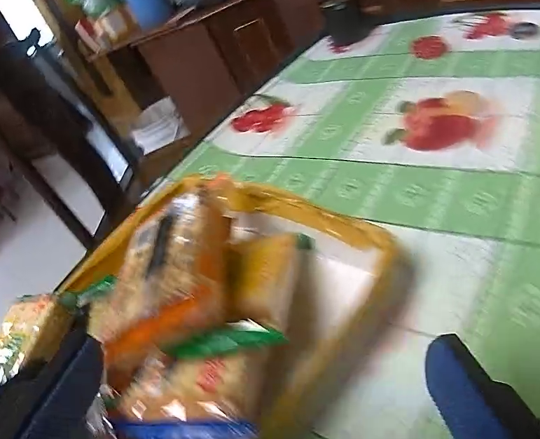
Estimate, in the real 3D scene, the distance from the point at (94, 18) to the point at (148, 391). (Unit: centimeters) About 195.8 centimeters, straight-line.
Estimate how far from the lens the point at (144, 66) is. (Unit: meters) 2.027 meters, roughly.
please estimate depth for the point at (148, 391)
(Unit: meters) It's about 0.175 meters away.
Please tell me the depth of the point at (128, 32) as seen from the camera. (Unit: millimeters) Approximately 1710 millimeters.
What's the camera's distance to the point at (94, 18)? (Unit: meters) Around 1.696 meters.
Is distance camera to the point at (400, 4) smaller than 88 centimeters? no
